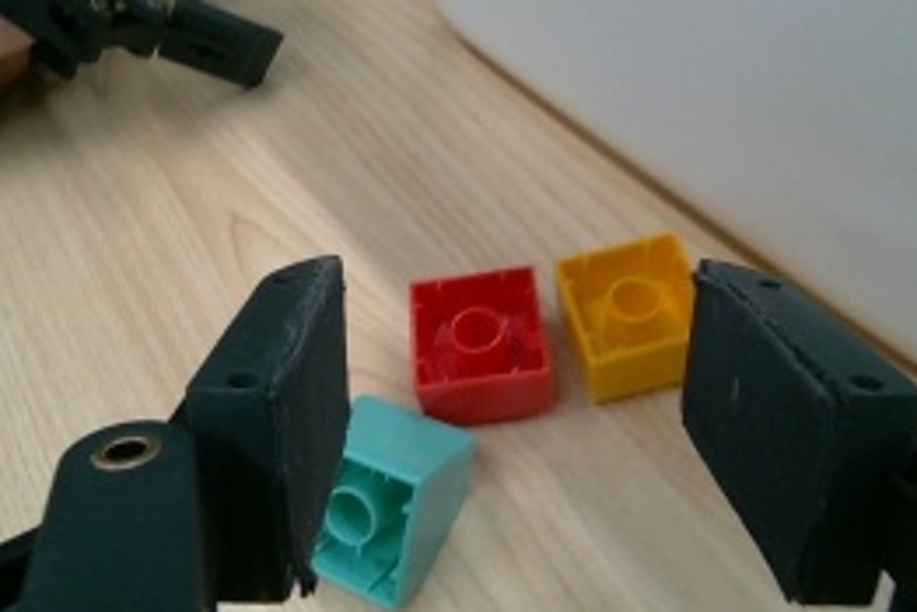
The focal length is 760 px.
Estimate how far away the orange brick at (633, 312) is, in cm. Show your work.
True size ≈ 3.6 cm
Opposite edges: (617, 246), (653, 389)
Size in pixels = √((653 - 617)² + (389 - 246)²) = 147 px
Depth = focal length · true size / size in pixels = 760 · 3.6 / 147 = 18.6 cm
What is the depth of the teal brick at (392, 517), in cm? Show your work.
True size ≈ 4.1 cm
Opposite edges: (373, 598), (418, 415)
Size in pixels = √((418 - 373)² + (598 - 415)²) = 188 px
Depth = focal length · true size / size in pixels = 760 · 4.1 / 188 = 16.6 cm
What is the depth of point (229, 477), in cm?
7.6
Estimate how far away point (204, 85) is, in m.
0.297
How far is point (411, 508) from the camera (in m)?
0.153
